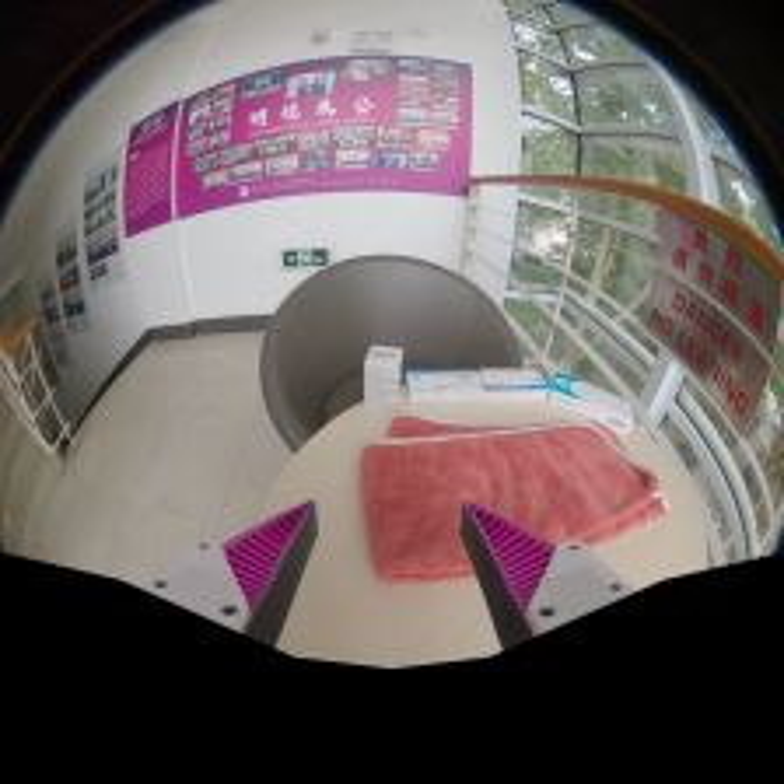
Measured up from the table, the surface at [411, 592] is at 0.0 cm.
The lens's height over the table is 26.5 cm.
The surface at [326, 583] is 0.0 cm above the table.
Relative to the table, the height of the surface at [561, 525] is 1.8 cm.
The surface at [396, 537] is 1.7 cm above the table.
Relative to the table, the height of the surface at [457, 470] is 1.8 cm.
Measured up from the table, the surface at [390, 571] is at 1.6 cm.
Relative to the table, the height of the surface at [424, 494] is 1.9 cm.
